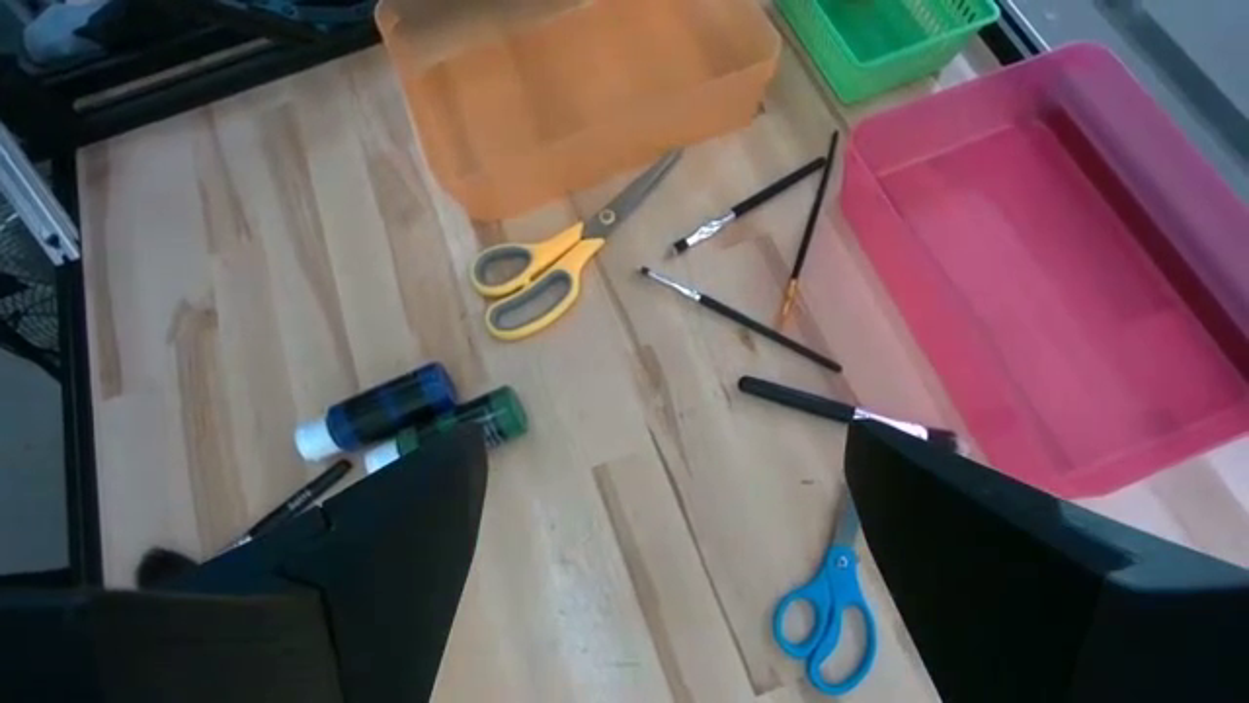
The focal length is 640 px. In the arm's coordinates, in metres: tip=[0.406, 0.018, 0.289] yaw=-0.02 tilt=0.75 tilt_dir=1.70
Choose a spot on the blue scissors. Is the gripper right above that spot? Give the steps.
Blue scissors: pixel (830, 610)
Where the gripper would land: (705, 559)
Gap right in the image ~ 0.071 m
Gap up in the image ~ -0.029 m
Image right, in the arm's axes = (cos(yaw), sin(yaw)) = (cos(-0.02), sin(-0.02)) = (1.000, -0.020)
Image up, in the arm's axes = (-sin(yaw), cos(yaw)) = (0.020, 1.000)
Move = gap right * image right + gap up * image up = 0.071 * (1.000, -0.020) + (-0.029) * (0.020, 1.000) = (0.070, -0.030) m
Target = tip + move = (0.406, 0.018) + (0.070, -0.030) = (0.476, -0.012) m
Length of the move = sqrt(0.070**2 + (-0.030)**2) = 0.076 m
Lined up (within 0.02 m)? 0.076 >= 0.02, so no
